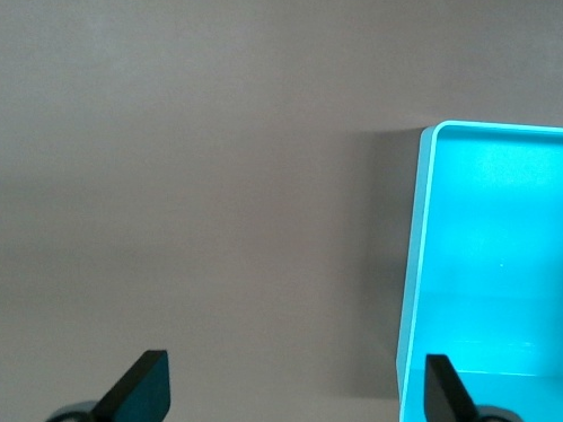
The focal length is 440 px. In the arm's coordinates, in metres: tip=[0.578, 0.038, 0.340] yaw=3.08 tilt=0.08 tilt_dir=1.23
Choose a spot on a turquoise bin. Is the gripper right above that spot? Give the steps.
Turquoise bin: at (546, 230)
Spot straight below the gripper: (323, 199)
Gap right in the image: about 0.260 m
Gap up in the image: about -0.041 m
Image right, in the arm's axes = (cos(yaw), sin(yaw)) = (cos(3.08), sin(3.08)) = (-0.998, 0.062)
Image up, in the arm's axes = (-sin(yaw), cos(yaw)) = (-0.062, -0.998)
Move = gap right * image right + gap up * image up = 0.260 * (-0.998, 0.062) + (-0.041) * (-0.062, -0.998) = (-0.257, 0.057) m
Goal = tip + move = (0.578, 0.038) + (-0.257, 0.057) = (0.321, 0.095) m
Distance to move = sqrt((-0.257)^2 + 0.057^2) = 0.263 m
Lined up (within 0.02 m)? 0.263 >= 0.02, so no
